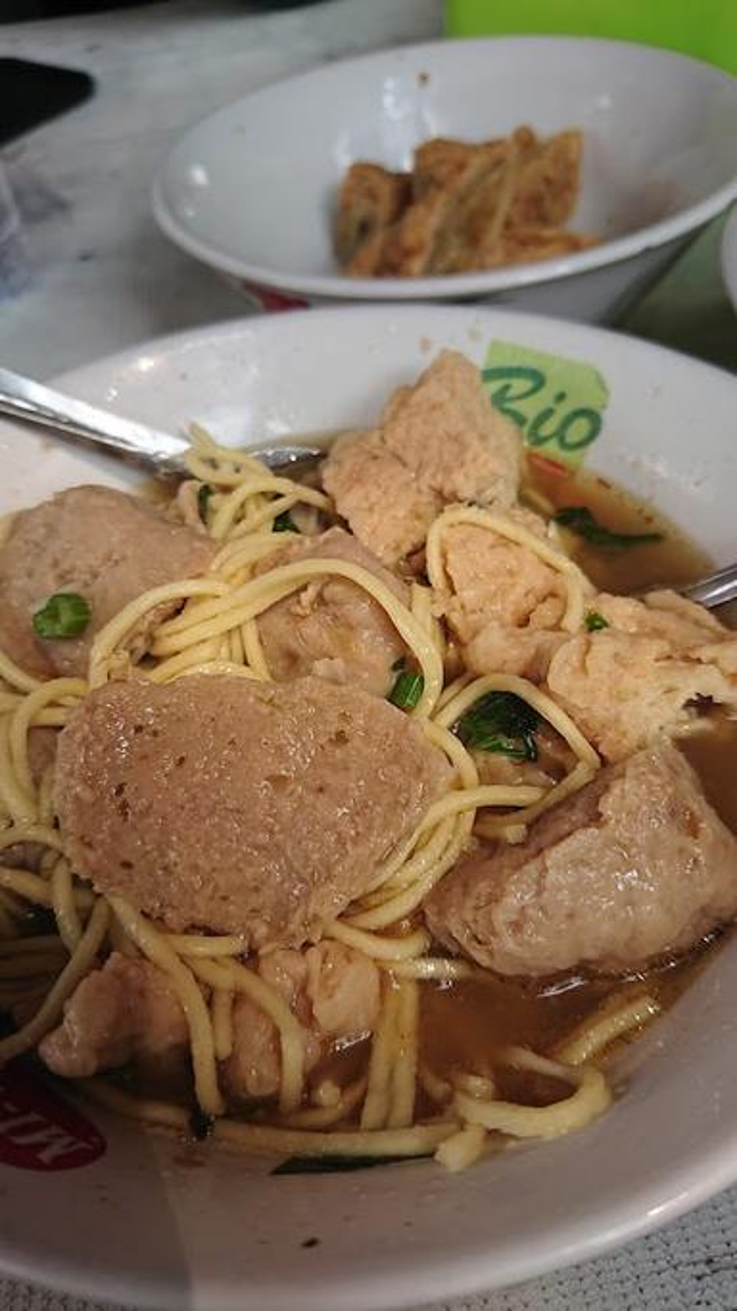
the meat slice in soup seen at [240, 799] longest visible dimension ... 7 cm
true width of the meat slice in soup seen at [240, 799] ... 5 cm
Euclidean distance the meat slice in soup seen at [240, 799] to the green onion garnish seen at [599, 530] ... 11 cm
sensor-to-green onion garnish seen at [599, 530] distance ... 34 cm
the green onion garnish seen at [599, 530] tip-to-tip length ... 2 cm
measured depth of the meat slice in soup seen at [240, 799] ... 28 cm
